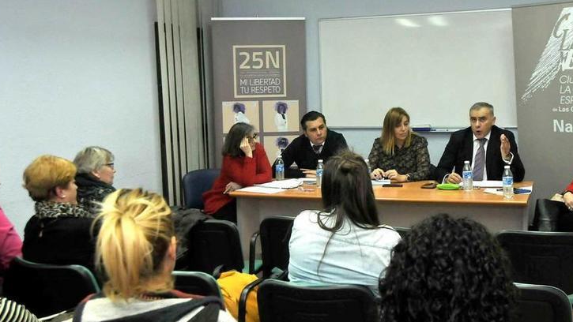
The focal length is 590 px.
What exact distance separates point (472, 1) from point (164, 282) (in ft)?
17.2

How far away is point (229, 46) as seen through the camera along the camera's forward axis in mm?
6205

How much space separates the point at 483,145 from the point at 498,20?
1.61m

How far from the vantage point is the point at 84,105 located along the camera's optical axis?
15.7 feet

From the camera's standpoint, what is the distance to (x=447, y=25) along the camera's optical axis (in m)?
5.86

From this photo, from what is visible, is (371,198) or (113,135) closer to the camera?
(371,198)

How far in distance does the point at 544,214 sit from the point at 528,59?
1582 millimetres

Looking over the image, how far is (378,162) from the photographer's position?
16.2ft

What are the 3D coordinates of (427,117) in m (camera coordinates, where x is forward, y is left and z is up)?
(6.03, -1.44, 0.45)

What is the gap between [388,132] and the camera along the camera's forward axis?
4837mm

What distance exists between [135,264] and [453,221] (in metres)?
0.68

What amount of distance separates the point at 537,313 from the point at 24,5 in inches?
152

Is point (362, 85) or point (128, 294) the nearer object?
point (128, 294)

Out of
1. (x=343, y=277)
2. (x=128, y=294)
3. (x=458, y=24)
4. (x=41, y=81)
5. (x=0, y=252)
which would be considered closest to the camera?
(x=128, y=294)

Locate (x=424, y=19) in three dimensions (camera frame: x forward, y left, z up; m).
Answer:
(5.95, -1.38, 1.43)

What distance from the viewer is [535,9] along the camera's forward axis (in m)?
5.06

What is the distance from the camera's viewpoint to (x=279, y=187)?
442 centimetres

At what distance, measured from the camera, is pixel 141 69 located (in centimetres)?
542

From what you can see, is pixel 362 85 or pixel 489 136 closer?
pixel 489 136

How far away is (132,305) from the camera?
4.29 feet

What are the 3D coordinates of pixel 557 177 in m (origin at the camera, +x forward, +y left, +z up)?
(5.02, -2.32, -0.14)

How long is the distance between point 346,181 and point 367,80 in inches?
159

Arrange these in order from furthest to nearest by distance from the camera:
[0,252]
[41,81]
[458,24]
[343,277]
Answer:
[458,24]
[41,81]
[0,252]
[343,277]
